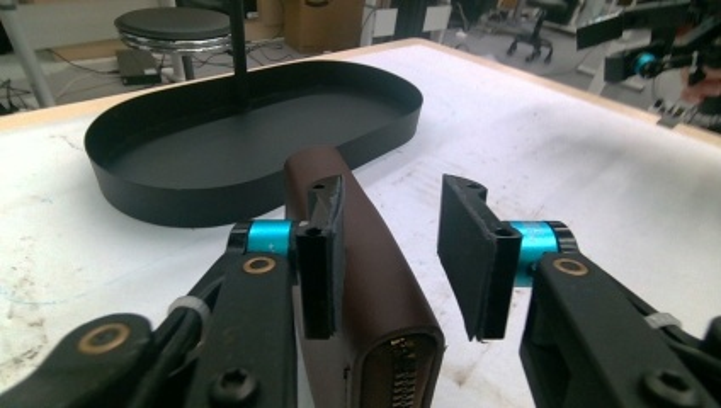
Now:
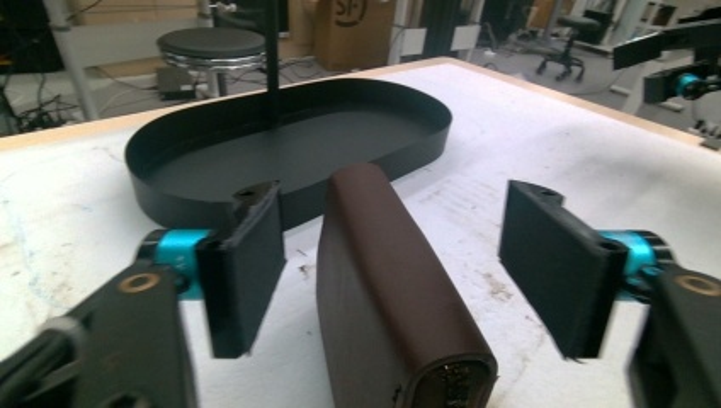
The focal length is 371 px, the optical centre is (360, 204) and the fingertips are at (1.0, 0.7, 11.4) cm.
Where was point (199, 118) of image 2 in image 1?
[164, 103]
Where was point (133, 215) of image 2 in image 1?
[97, 205]
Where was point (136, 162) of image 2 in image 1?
[98, 150]
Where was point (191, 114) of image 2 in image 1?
[155, 99]
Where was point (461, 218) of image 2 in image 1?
[433, 199]
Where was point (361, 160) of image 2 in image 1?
[330, 143]
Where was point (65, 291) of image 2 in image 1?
[27, 286]
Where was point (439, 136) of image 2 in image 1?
[410, 118]
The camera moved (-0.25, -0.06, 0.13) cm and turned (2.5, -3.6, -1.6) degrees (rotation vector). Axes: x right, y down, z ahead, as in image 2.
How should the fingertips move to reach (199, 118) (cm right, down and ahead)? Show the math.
Match in image 1: (164, 103)
Lens distortion: small
Corrected for the turn = (164, 103) rotated by (-2.5, 3.6, 1.6) degrees = (197, 118)
Disparity in x = 197 - 199 = -2 px, too small to triangulate
Depth by eye: about 32.1 cm
Right of the camera = (x - centre x) * depth / focal length = (199 - 360) * 32.1 / 371 = -13.9 cm
Down from the camera = (y - centre y) * depth / focal length = (118 - 204) * 32.1 / 371 = -7.4 cm
Offset = (right, down, depth) - fingertips = (-13.9, -7.4, 32.1) - (1.0, 0.7, 11.4) = (-14.9, -8.1, 20.7) cm
Between the fingers? no
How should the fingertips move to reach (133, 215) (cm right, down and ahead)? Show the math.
Match in image 1: (97, 205)
Lens distortion: small
Corrected for the turn = (97, 205) rotated by (-2.5, 3.6, 1.6) degrees = (130, 214)
Disparity in x = 130 - 133 = -3 px, too small to triangulate
Depth by eye: about 24.5 cm
Right of the camera: about -15.2 cm
Down from the camera: about 0.7 cm
Offset = (right, down, depth) - fingertips = (-15.2, 0.7, 24.5) - (1.0, 0.7, 11.4) = (-16.2, 0.0, 13.1) cm
Between the fingers? no
